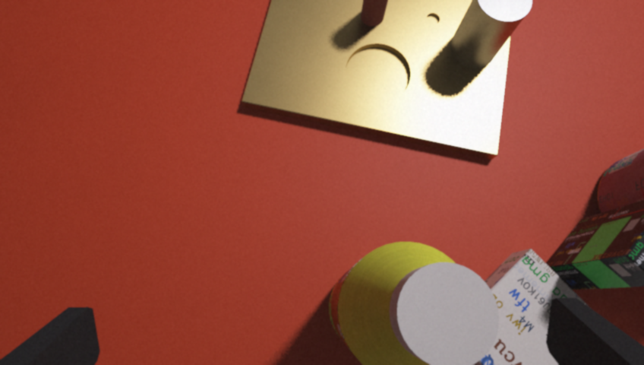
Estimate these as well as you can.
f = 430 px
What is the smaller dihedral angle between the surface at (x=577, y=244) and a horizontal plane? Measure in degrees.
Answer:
90
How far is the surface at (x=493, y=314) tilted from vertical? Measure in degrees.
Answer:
90
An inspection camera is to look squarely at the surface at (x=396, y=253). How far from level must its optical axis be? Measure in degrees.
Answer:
24
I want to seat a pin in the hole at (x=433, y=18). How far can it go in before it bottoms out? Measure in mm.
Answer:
3
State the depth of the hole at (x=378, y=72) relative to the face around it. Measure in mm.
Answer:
5
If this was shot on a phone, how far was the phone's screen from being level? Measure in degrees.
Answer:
16
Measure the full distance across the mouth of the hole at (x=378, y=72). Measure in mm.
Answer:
50
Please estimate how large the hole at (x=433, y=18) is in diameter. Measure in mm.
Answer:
11
